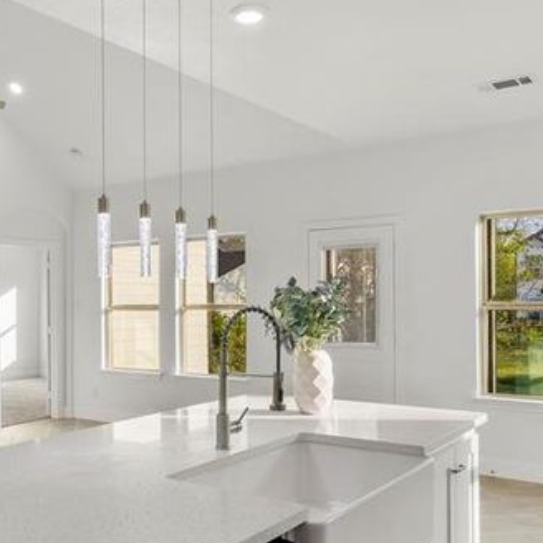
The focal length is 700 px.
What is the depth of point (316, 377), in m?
2.984
